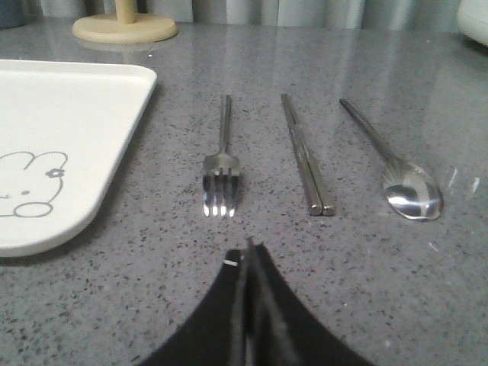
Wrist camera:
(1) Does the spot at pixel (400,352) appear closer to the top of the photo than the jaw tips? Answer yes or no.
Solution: No
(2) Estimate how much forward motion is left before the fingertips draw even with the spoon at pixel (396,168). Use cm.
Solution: 15.5cm
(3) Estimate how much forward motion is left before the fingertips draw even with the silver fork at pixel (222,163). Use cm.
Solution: 13.2cm
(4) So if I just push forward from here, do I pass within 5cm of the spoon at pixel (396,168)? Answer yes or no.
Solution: No
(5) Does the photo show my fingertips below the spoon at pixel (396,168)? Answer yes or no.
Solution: Yes
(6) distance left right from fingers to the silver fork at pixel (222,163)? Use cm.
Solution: 1.7cm to the left
